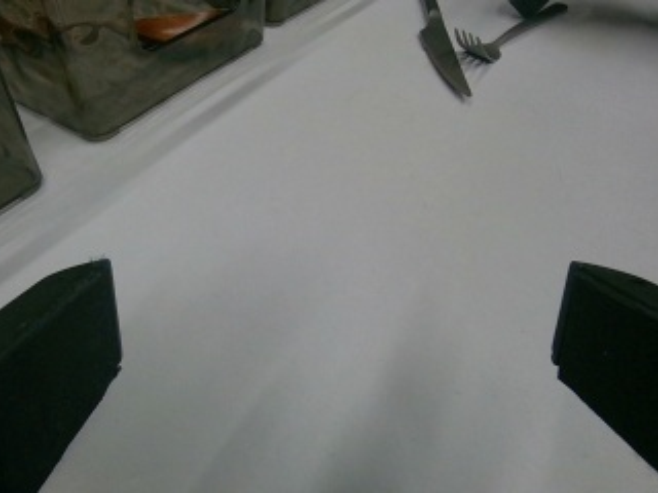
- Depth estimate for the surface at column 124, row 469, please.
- 0.119 m
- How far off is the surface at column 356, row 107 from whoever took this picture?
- 0.262 m
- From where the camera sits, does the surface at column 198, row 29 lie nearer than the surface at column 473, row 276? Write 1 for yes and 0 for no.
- 0
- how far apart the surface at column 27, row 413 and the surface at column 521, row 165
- 0.242 m
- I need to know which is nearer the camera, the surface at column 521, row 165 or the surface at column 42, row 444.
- the surface at column 42, row 444
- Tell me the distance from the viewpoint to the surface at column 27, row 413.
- 0.059 m
